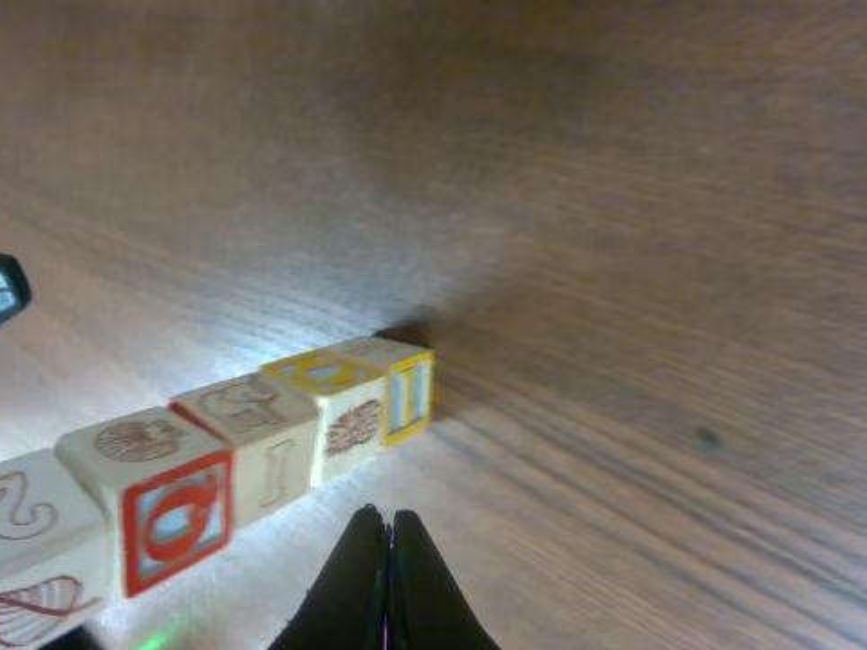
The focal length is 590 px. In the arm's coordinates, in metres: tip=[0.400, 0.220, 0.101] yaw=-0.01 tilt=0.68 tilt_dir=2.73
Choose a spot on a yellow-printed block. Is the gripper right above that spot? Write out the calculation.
Yellow-printed block: pixel (401, 360)
Going straight down, the gripper lands at: (595, 387)
Gap right in the image ~ -0.060 m
Gap up in the image ~ 0.003 m
Image right, in the arm's axes = (cos(yaw), sin(yaw)) = (cos(-0.01), sin(-0.01)) = (1.000, -0.010)
Image up, in the arm's axes = (-sin(yaw), cos(yaw)) = (0.010, 1.000)
Move = gap right * image right + gap up * image up = -0.060 * (1.000, -0.010) + 0.003 * (0.010, 1.000) = (-0.060, 0.004) m
Goal = tip + move = (0.400, 0.220) + (-0.060, 0.004) = (0.340, 0.224) m
Distance to move = sqrt((-0.060)**2 + 0.004**2) = 0.060 m
Lined up (within 0.02 m)? 0.060 >= 0.02, so no
